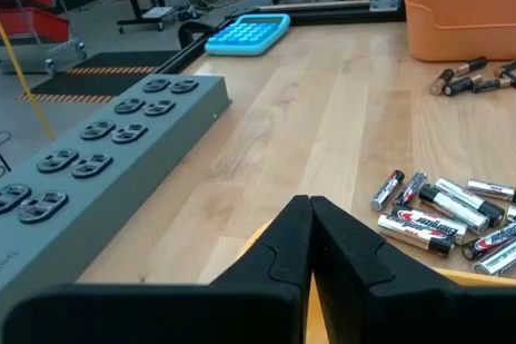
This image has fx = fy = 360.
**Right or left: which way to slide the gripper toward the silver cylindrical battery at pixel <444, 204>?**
The silver cylindrical battery at pixel <444, 204>? right.

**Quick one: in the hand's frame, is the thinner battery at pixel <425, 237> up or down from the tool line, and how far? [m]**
Move 0.080 metres down.

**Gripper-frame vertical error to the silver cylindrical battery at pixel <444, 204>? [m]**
It's 0.071 metres down in the gripper's frame.

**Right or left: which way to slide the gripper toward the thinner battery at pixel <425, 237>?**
The thinner battery at pixel <425, 237>? right.

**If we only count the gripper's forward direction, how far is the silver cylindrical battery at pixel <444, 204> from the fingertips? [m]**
It's 0.133 metres.

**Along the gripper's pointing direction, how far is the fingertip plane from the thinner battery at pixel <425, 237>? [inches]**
Estimated 4.1 inches.

